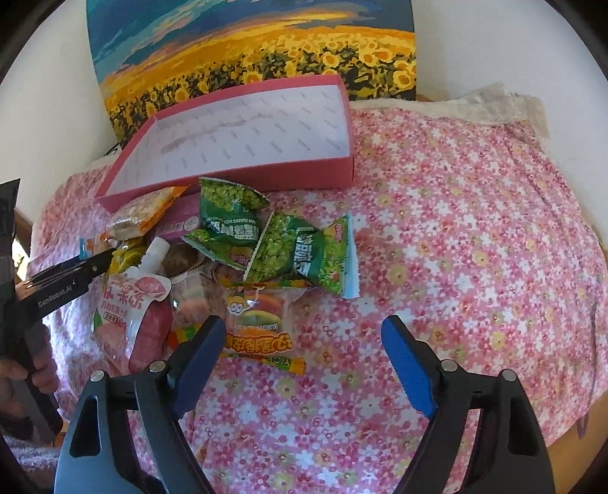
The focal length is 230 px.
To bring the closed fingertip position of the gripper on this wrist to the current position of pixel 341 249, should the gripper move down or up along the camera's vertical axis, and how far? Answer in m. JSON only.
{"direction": "up", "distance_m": 0.039}

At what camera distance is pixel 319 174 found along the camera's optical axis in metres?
0.163

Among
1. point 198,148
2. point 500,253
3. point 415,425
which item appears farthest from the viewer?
point 198,148

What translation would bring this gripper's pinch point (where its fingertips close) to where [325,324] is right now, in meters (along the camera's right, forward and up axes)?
(0.011, 0.002, -0.004)

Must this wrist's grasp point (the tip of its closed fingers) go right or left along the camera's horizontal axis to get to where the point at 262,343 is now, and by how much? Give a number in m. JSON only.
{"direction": "left", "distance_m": 0.023}

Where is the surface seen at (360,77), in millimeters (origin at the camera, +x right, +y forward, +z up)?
(71, 231, 228)

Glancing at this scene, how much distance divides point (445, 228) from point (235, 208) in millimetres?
150

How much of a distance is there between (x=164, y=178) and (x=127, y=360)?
7.66 inches

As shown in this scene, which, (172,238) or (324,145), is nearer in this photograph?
(172,238)

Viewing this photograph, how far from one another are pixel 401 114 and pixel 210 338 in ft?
0.865

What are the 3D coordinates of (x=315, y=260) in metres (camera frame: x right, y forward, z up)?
(0.006, 0.127, -0.003)

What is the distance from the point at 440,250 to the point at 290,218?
10.5cm

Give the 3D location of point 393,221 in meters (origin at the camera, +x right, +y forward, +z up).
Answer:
(0.063, 0.158, 0.024)

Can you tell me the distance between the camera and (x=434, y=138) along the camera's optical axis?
0.185 m

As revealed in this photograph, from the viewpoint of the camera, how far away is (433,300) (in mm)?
128

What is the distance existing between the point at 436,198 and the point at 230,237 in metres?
0.155

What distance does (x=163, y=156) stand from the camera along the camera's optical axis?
23.5cm

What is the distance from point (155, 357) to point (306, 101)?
301 mm

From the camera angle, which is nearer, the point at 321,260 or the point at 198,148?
the point at 321,260

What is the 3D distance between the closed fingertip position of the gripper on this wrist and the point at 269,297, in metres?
0.025

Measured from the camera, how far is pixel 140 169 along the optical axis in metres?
0.234

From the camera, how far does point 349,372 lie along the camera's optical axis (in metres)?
0.115

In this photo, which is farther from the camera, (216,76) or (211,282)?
(216,76)

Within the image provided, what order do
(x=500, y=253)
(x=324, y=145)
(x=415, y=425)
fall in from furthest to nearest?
(x=324, y=145) → (x=500, y=253) → (x=415, y=425)

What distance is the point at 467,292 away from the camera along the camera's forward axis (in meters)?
0.124

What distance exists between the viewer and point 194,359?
7.3cm

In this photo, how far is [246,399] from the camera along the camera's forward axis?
0.375 ft
